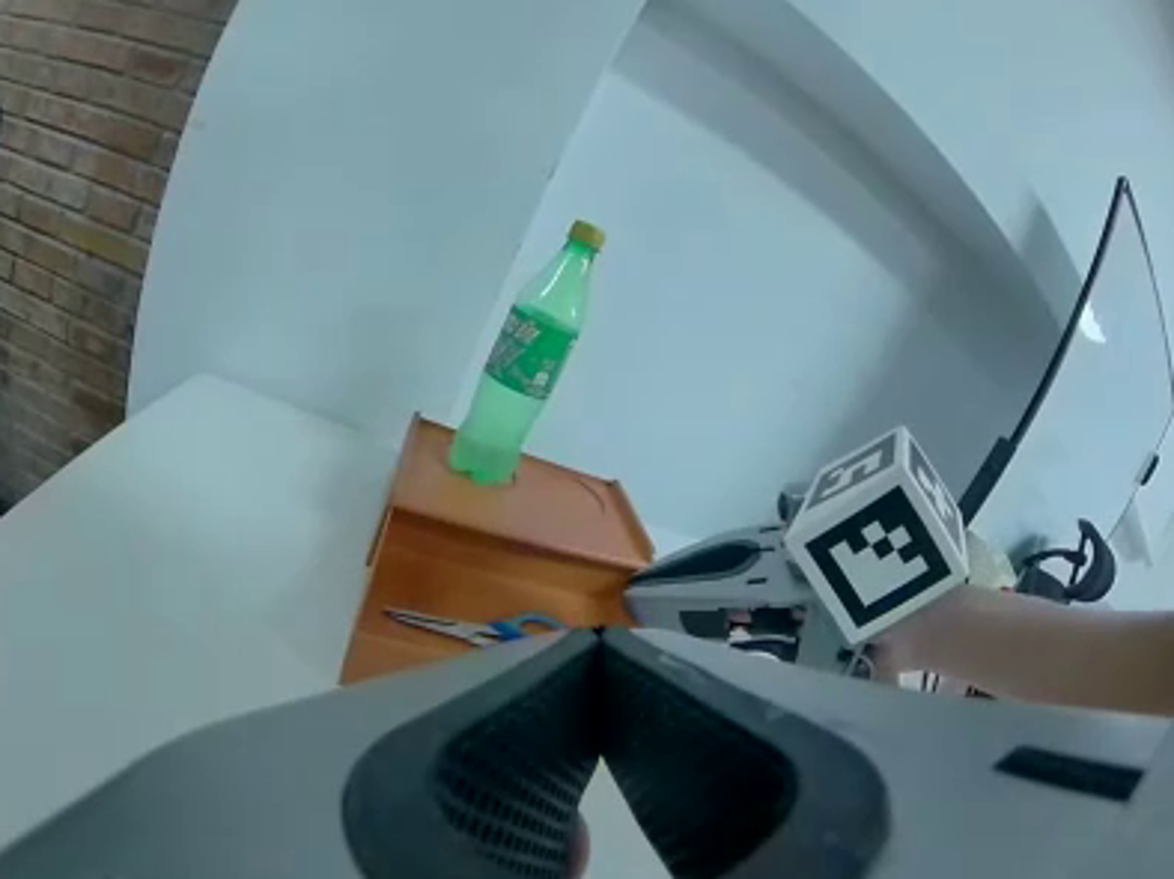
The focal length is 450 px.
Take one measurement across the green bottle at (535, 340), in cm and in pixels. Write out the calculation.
True size ≈ 23.5 cm
Opposite edges: (473, 477), (588, 225)
Size in pixels = sqrt((588 - 473)^2 + (477 - 225)^2) = 277 px
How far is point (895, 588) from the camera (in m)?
0.171
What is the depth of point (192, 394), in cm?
38.4
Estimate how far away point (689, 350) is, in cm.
74.7
